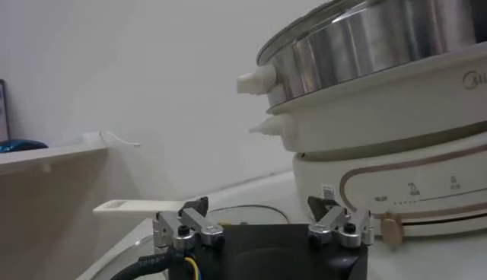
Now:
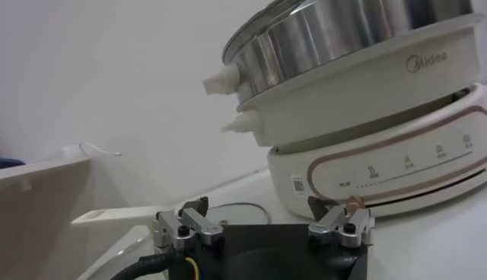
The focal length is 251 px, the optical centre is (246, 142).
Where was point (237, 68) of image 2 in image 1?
[274, 69]
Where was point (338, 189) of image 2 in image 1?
[374, 203]
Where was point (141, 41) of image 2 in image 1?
[169, 35]
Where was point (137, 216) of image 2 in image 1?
[158, 210]
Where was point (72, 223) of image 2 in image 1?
[94, 210]
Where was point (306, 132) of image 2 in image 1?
[343, 142]
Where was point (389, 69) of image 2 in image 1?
[443, 84]
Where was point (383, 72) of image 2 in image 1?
[436, 87]
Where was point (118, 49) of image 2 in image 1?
[145, 41]
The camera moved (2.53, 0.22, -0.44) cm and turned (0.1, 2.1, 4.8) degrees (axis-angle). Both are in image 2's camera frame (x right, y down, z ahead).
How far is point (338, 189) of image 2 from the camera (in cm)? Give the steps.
Same point in image 1: (374, 203)
Lens distortion: small
With the camera's turn undone = (374, 203) rotated by (-0.1, -2.1, -4.8) degrees = (367, 192)
Disparity in x = 367 - 338 = 29 px
Pixels from centre = 367 - 246 = 121 px
Depth = (focal length × move right - pixels from centre × move ahead) / disparity = (251 × 2.53 - 121 × (-0.44)) / 29 = (635.03 - (-53.24)) / 29 = 688.27 / 29 = 23.7 cm
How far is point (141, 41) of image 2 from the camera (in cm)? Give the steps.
Same point in image 1: (169, 35)
Lens distortion: small
With the camera's turn undone = (169, 35) rotated by (-0.1, -2.1, -4.8) degrees = (150, 41)
Disparity in x = 150 - 141 = 9 px, too small to triangulate
Depth by eye ≈ 67.3 cm
